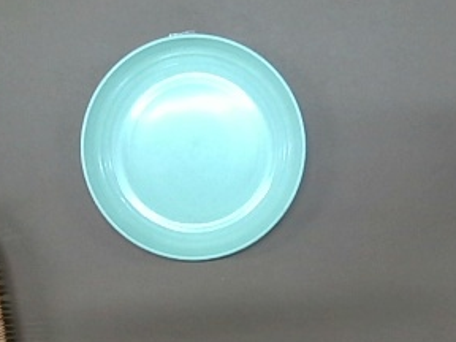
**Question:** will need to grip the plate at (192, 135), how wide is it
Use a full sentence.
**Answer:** The width across the plate at (192, 135) works out to 19.7 cm.

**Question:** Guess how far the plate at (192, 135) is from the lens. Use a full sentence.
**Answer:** Relative to the camera, the plate at (192, 135) sits at a depth of 55.8 cm.

